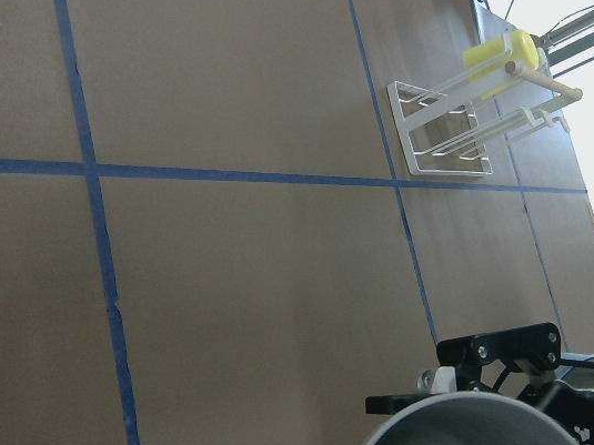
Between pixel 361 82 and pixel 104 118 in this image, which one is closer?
pixel 104 118

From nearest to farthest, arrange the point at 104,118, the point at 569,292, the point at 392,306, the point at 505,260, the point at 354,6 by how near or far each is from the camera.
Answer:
the point at 104,118 < the point at 392,306 < the point at 354,6 < the point at 505,260 < the point at 569,292

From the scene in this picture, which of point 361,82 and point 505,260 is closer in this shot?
point 361,82

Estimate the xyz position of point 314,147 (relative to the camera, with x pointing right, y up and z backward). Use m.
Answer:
(0.020, 0.084, -0.580)

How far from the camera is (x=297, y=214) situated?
0.530 m

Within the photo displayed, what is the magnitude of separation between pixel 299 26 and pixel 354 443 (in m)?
0.470

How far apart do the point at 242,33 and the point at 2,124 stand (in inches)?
10.69

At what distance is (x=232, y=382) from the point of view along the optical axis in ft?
1.386

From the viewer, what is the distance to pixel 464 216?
2.525 ft

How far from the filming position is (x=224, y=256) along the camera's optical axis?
454mm

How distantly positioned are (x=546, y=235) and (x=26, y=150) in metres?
0.903

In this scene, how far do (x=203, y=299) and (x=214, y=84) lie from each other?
210mm

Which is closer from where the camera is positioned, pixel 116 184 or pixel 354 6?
pixel 116 184

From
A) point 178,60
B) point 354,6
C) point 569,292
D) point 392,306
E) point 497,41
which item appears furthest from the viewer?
point 569,292

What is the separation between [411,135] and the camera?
2.395ft

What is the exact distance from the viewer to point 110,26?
1.455 feet

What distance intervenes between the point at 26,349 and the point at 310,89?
1.327ft

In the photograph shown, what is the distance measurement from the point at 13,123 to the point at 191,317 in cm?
18.9

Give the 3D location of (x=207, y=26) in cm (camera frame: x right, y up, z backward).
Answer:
(-8.8, 19.4, -51.9)

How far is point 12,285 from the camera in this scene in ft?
1.105

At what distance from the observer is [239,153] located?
1.644ft

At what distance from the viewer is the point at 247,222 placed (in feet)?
1.584

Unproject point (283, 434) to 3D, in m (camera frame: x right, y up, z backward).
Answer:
(-0.012, -0.183, -0.441)
